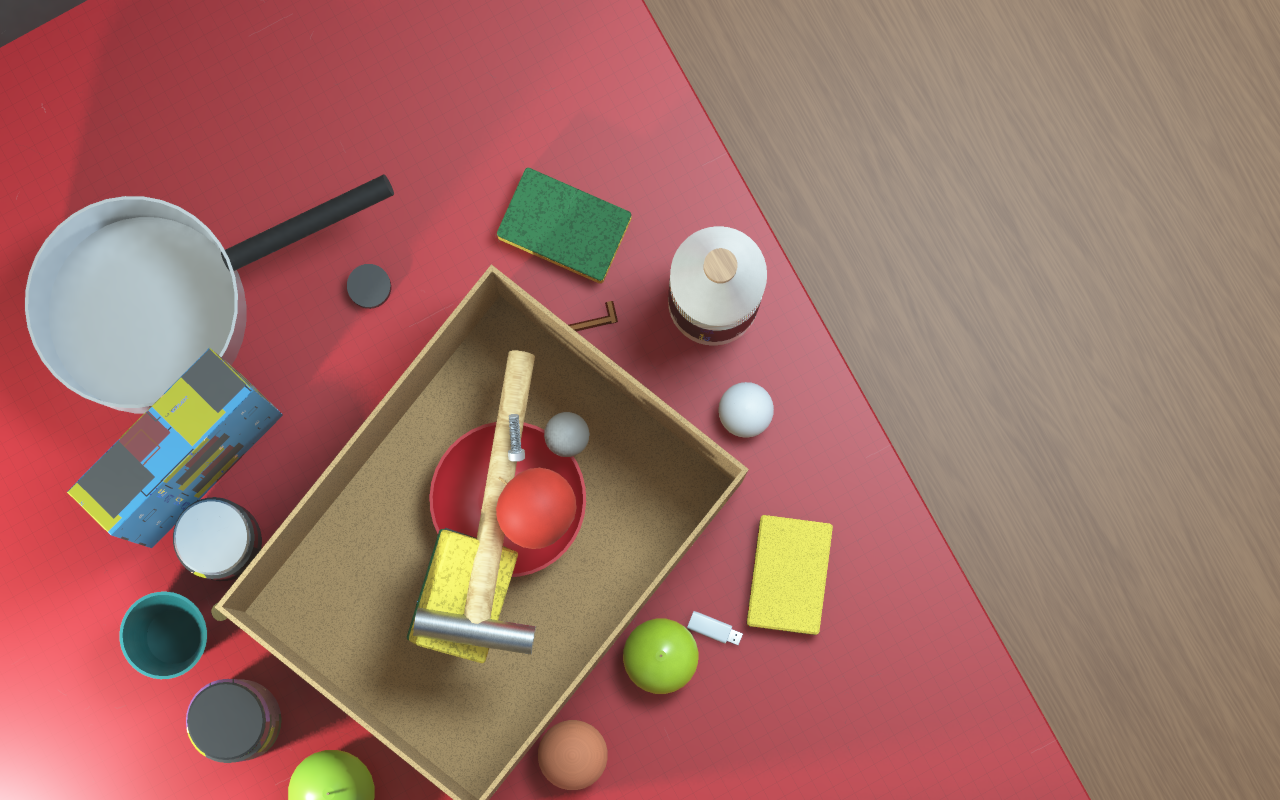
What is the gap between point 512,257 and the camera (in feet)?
12.537

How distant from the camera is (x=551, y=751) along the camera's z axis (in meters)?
3.725

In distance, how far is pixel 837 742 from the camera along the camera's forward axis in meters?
3.786

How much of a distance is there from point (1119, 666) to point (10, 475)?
4.565ft

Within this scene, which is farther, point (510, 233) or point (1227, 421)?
point (1227, 421)

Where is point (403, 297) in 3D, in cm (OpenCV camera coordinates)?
(-22.9, -9.9, 381.8)

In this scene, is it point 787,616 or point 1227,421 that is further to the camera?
point 1227,421

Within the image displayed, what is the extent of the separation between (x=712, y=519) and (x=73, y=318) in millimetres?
647

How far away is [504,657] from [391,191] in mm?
465

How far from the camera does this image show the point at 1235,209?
458.0 centimetres

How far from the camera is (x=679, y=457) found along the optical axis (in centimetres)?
380.4

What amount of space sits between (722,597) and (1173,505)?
3.052 feet

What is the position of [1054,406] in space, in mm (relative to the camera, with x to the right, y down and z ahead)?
(479, 8, 4562)

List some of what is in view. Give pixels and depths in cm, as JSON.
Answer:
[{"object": "pot", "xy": [150, 292], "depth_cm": 381.4}, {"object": "ball", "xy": [572, 755], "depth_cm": 371.8}]

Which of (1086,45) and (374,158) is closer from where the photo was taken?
(374,158)

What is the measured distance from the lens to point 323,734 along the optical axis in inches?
149.05

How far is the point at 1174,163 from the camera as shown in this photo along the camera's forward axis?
4.584 m

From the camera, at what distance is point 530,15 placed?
12.597ft
